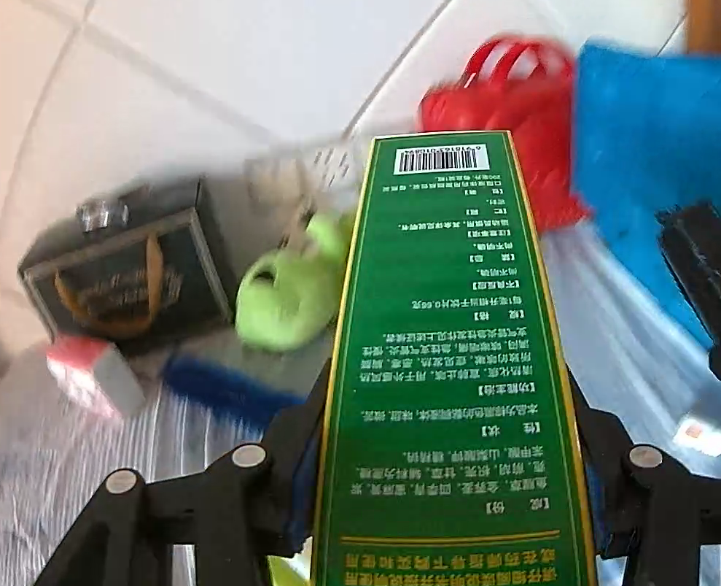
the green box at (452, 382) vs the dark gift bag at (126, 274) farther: dark gift bag
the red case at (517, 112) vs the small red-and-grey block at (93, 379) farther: red case
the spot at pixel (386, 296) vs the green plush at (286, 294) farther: green plush at (286, 294)
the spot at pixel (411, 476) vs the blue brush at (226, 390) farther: blue brush at (226, 390)
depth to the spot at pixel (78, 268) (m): 0.48
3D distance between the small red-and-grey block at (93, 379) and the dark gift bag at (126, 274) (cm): 14
